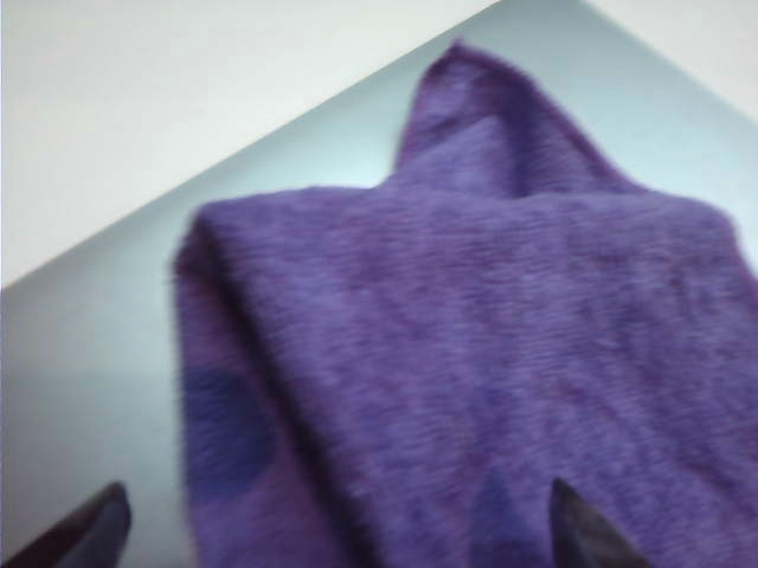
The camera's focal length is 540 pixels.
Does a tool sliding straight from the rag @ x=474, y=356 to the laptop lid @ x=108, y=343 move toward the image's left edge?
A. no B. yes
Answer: B
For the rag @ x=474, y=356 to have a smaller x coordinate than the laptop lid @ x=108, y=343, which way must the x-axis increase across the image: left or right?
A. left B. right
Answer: A
